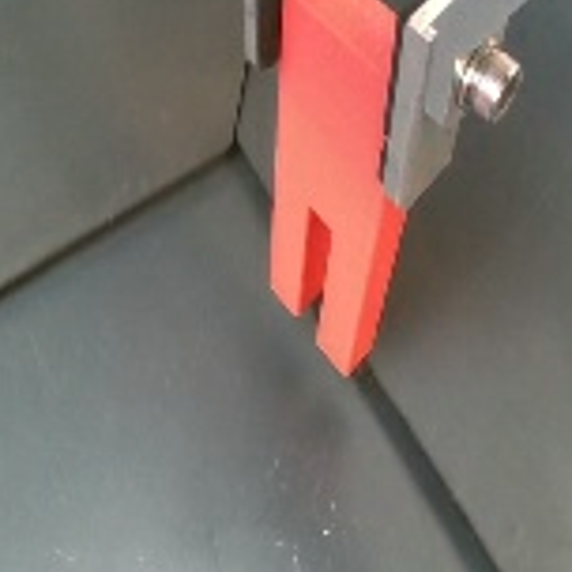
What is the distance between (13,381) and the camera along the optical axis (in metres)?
0.24

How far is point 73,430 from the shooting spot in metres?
0.23

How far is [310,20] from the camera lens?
0.465ft

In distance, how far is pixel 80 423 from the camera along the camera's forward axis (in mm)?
230

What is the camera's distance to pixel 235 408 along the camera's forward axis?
0.23 metres

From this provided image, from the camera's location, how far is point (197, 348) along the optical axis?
24.5 cm

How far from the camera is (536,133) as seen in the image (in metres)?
0.20

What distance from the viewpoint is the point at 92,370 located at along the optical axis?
239 mm

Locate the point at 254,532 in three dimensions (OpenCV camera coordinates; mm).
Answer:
(-11, 65, 216)

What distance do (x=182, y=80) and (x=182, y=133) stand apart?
18 mm

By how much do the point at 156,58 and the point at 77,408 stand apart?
11.5 centimetres

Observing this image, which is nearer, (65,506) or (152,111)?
(65,506)

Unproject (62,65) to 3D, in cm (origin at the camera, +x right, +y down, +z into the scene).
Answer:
(-9.2, -6.8, 23.9)

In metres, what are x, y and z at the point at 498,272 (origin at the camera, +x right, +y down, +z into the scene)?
(0.075, -0.004, 0.205)

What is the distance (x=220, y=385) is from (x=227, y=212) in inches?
2.55

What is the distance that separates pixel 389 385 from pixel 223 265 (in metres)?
0.08

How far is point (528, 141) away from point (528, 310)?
1.75 inches

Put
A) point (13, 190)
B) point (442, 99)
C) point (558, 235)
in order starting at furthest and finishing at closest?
point (13, 190) → point (558, 235) → point (442, 99)

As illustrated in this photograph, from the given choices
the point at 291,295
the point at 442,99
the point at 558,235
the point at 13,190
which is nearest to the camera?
the point at 442,99

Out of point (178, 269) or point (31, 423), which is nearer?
point (31, 423)

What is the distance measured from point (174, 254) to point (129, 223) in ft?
0.08

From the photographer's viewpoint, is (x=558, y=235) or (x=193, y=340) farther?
(x=193, y=340)

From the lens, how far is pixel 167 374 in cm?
24.0
